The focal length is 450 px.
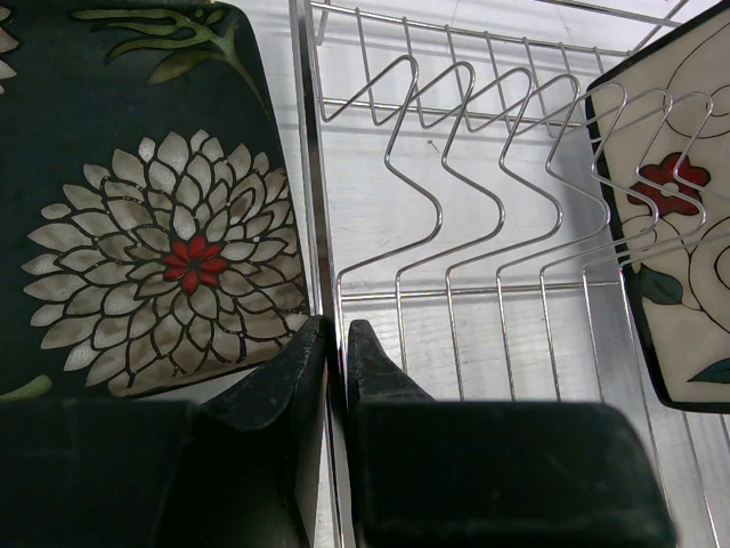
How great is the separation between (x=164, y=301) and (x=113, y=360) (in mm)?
33

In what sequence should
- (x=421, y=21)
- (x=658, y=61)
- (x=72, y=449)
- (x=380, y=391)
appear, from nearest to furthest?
(x=72, y=449), (x=380, y=391), (x=658, y=61), (x=421, y=21)

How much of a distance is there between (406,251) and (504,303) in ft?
0.233

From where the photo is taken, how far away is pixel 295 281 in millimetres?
217

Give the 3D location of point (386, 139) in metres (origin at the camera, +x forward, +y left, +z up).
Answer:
(0.280, -0.019, 0.086)

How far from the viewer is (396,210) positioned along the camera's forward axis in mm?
270

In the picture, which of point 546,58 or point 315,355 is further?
point 546,58

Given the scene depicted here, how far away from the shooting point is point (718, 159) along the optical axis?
239mm

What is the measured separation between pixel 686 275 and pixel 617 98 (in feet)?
0.384

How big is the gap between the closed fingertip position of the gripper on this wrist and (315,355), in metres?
0.043

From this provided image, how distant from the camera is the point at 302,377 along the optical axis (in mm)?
92

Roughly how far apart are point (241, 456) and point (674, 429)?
346mm

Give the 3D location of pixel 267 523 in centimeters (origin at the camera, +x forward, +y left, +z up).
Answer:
(6.2, 1.2, -3.4)

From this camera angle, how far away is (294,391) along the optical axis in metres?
0.085

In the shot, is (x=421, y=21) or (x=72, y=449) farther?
(x=421, y=21)

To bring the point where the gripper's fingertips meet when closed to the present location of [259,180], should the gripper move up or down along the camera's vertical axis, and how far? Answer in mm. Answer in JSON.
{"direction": "up", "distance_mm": 67}

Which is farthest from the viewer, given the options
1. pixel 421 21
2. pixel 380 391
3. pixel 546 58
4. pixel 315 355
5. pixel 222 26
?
pixel 546 58

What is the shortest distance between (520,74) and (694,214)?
0.155 meters

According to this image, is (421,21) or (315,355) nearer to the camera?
(315,355)

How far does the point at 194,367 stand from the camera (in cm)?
19.8

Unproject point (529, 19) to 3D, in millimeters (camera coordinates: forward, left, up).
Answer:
(343, -134, 200)

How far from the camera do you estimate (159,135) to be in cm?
22.8

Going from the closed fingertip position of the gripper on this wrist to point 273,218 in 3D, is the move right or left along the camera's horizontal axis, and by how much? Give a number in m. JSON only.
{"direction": "left", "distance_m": 0.037}

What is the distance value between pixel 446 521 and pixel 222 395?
6.0 cm

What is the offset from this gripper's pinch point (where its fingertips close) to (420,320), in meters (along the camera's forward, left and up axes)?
(0.110, -0.042, -0.007)

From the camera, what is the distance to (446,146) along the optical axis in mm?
288

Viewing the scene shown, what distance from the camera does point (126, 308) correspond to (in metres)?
0.205
